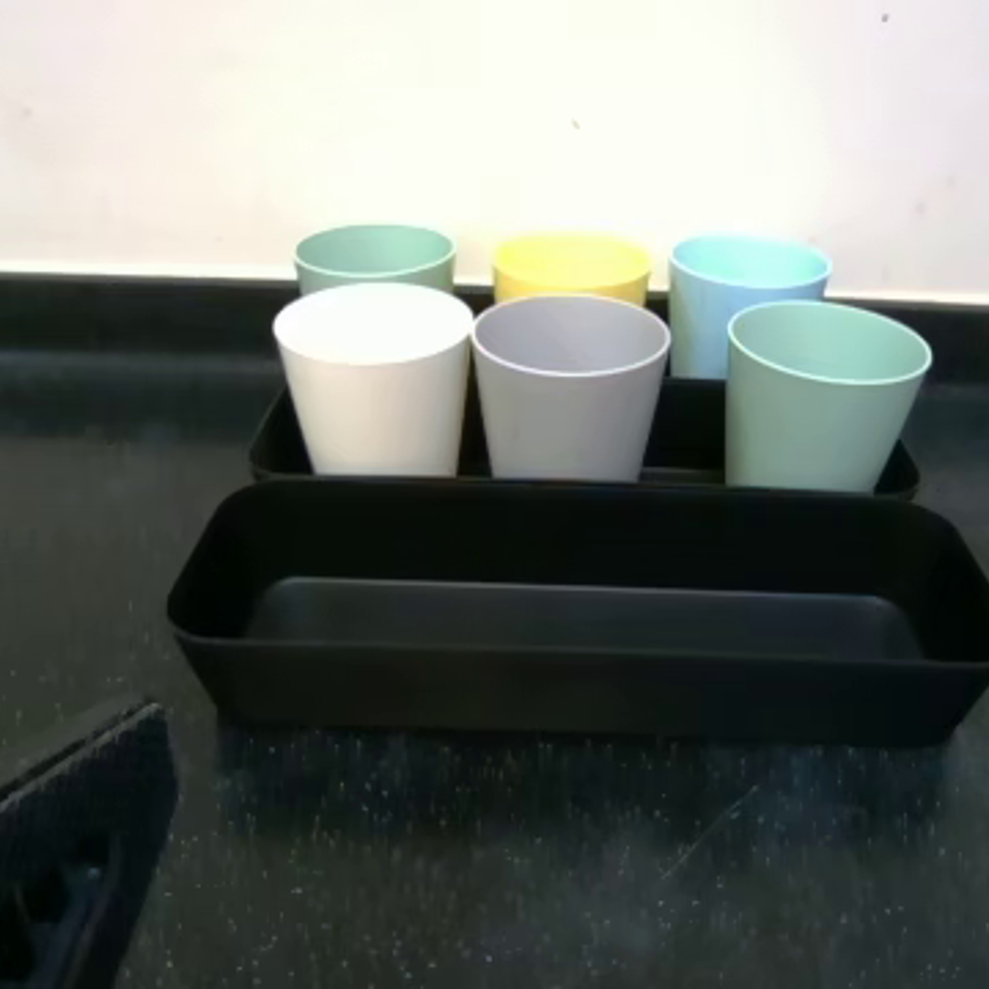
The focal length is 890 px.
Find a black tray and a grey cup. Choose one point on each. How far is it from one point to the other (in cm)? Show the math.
Black tray: at (723, 614), depth ≈ 34.0 cm
Grey cup: at (572, 347), depth ≈ 37.0 cm
Gap in the image plane ≈ 12.1 cm
Depth gap = 37.0 - 34.0 = 3.0 cm
Straight-line distance = √(gap in the image plane² + depth gap²) = √(12.1² + 3.0²) = 12.5 cm
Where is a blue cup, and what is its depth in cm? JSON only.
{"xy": [718, 289], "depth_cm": 38.9}
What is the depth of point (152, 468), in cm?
41.4
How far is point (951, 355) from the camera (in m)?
0.479
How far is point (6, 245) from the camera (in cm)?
47.0
